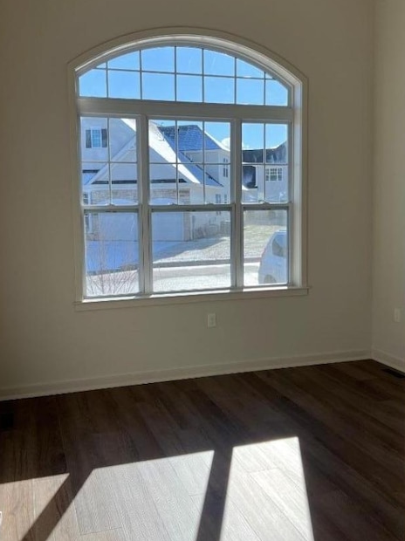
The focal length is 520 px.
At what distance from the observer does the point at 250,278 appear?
464cm

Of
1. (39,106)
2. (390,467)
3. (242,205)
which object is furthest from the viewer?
(242,205)

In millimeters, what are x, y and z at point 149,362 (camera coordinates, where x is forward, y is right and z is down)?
(4324, -433, 750)

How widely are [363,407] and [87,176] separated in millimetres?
2697

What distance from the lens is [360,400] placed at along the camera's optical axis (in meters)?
3.91

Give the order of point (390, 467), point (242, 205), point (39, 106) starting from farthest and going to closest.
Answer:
point (242, 205)
point (39, 106)
point (390, 467)

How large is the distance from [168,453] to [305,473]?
0.79 meters

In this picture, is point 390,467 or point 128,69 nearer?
point 390,467

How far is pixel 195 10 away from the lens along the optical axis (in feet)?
13.4

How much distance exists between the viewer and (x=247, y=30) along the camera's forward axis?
424 cm

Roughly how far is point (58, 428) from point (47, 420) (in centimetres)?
16

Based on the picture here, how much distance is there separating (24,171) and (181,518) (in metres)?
2.63

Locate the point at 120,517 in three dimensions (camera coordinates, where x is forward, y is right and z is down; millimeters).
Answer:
(2526, -388, 1157)

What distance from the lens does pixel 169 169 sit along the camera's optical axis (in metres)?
4.30

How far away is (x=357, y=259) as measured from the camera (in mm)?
4830

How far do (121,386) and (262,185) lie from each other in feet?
6.82

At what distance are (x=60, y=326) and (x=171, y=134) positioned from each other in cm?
178

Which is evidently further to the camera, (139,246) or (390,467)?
(139,246)

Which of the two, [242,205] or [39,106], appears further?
[242,205]

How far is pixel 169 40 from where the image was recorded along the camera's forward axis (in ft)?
13.6

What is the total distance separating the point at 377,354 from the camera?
4893 millimetres

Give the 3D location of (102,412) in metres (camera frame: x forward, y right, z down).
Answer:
(3.71, -0.70, 0.99)

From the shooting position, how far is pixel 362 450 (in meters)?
3.12
